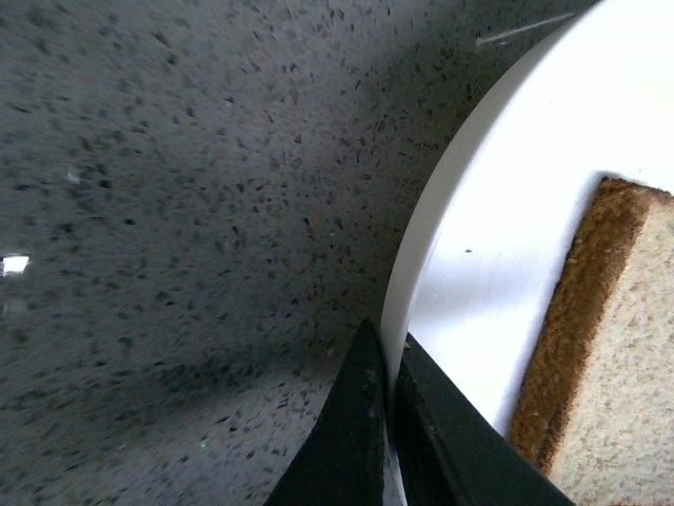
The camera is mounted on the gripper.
From the camera's point of view, which is nearer: the spot at x=295, y=235 or the spot at x=194, y=33?
=> spot at x=194, y=33
Estimate depth: the spot at x=254, y=188. (Unit: mm)
=> 103
How far do you reckon the spot at x=88, y=86 is from the spot at x=170, y=483? (Unit: mm)
=> 93
What is the depth value of the spot at x=88, y=86? (Unit: mm)
=> 82
Would you say the spot at x=338, y=240 lies more than 300 millimetres from where the camera is?
=> nope
